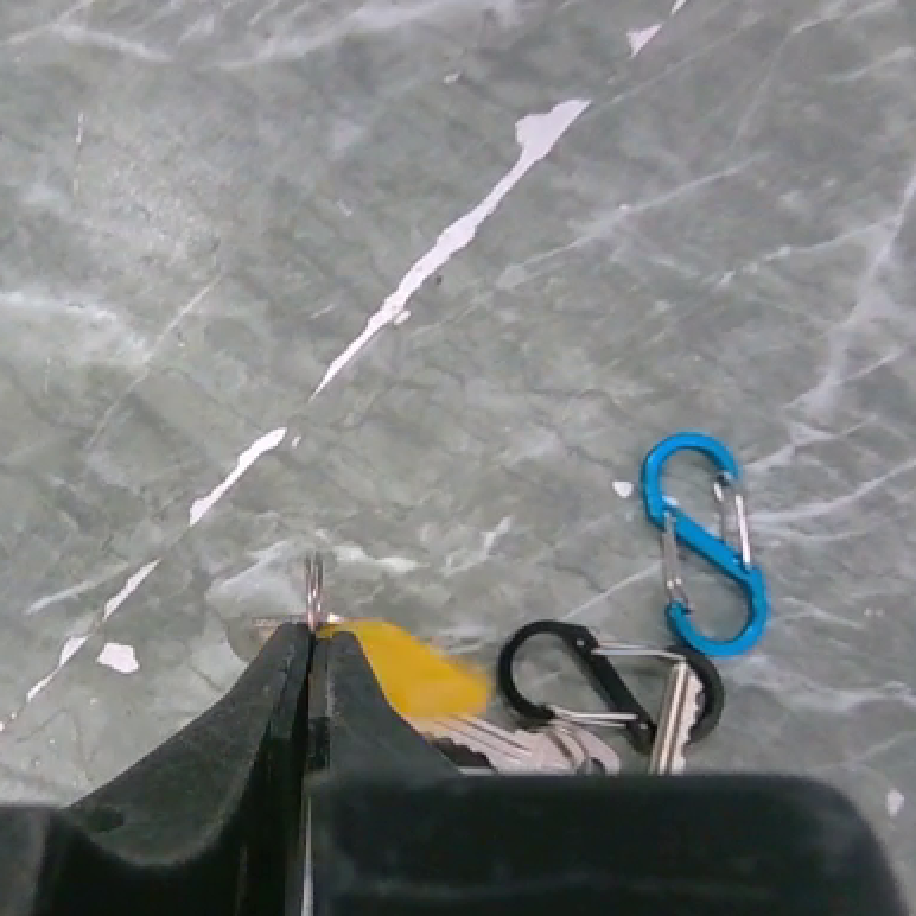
Which side of the separate blue S-shaped carabiner seen at (679, 530) needs a block so the yellow key tag seen at (425, 684) can't slide sideways into it, right or left, from the camera's view? -> left
To give the yellow key tag seen at (425, 684) more sideways clearance from the separate blue S-shaped carabiner seen at (679, 530), which way should the yellow key tag seen at (425, 684) be slid in the image, right or left? -> left
